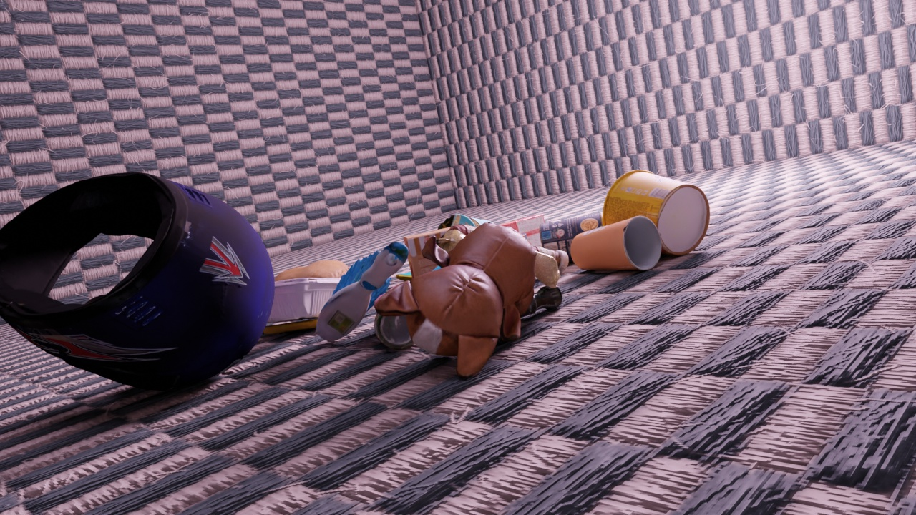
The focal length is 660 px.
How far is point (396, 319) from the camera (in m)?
0.800
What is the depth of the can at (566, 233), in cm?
113.9
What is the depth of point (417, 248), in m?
1.179
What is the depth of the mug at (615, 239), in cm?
98.2
